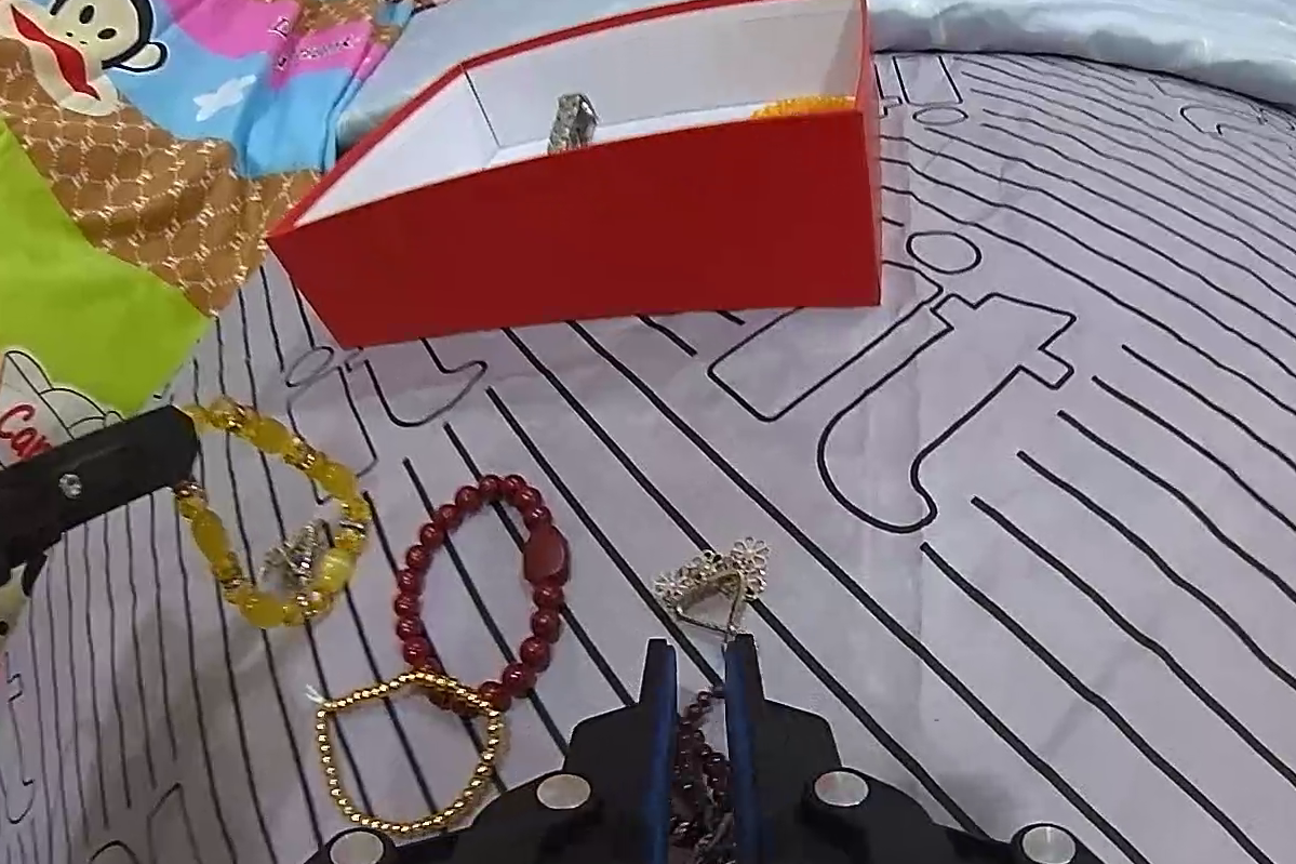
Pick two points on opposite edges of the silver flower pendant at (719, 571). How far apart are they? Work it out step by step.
Actual size ~ 2.4 cm
Edges: (686, 622), (739, 541)
Size in pixels = sqrt((739 - 686)**2 + (622 - 541)**2) = 97 px
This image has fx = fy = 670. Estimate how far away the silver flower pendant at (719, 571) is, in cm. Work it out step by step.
Depth = focal length * actual size / size in pixels = 670 * 2.4 / 97 = 16.6 cm
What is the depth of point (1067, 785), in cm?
11.1
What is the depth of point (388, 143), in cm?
27.0
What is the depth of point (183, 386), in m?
0.29
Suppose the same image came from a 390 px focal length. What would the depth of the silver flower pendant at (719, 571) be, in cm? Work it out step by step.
Depth = focal length * actual size / size in pixels = 390 * 2.4 / 97 = 9.6 cm
